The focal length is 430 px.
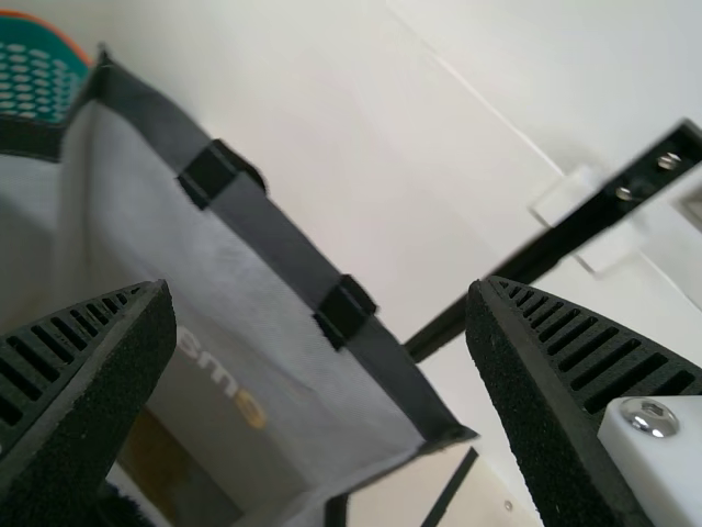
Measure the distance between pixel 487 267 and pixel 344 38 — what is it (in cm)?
34.9

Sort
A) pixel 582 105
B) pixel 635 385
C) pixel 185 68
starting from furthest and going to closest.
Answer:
pixel 185 68 → pixel 582 105 → pixel 635 385

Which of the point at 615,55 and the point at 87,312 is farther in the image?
the point at 615,55

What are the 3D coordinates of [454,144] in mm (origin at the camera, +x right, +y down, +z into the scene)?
(124, -143, 520)

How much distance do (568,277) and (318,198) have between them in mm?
387

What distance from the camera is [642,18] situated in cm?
44.3

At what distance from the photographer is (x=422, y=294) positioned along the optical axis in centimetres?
64.5

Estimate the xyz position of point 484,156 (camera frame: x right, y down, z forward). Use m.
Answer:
(0.155, -0.124, 0.504)

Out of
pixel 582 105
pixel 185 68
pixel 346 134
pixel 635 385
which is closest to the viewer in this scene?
pixel 635 385

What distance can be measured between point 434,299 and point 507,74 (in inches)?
12.37

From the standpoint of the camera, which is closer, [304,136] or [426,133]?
[426,133]

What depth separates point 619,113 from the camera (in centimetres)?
49.1

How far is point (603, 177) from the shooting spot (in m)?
0.444

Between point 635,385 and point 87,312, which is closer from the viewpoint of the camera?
point 635,385

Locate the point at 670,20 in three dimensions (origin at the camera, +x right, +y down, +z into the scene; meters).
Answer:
(0.322, -0.245, 0.432)

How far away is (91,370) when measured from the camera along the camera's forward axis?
77mm

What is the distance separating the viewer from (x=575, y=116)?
0.515 m

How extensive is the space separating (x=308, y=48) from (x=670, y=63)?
0.431m

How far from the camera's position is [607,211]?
0.436 metres

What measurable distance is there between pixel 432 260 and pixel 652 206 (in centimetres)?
28.8

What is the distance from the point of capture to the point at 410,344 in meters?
0.699

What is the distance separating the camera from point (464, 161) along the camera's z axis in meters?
0.522

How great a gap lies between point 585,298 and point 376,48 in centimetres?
39.1
